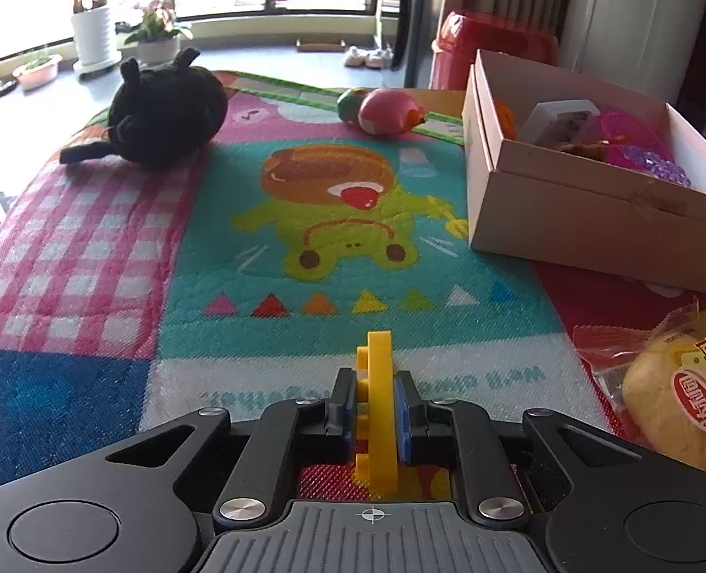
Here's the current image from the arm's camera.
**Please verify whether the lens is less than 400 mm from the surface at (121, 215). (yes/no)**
yes

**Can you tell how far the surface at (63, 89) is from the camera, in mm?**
Roughly 2012 mm.

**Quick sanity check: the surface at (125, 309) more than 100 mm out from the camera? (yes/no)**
yes

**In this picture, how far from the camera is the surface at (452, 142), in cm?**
I'd estimate 33.5 cm.

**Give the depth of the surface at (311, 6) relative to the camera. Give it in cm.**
Around 243.1 cm.

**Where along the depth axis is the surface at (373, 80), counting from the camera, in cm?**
Maybe 199.7 cm.

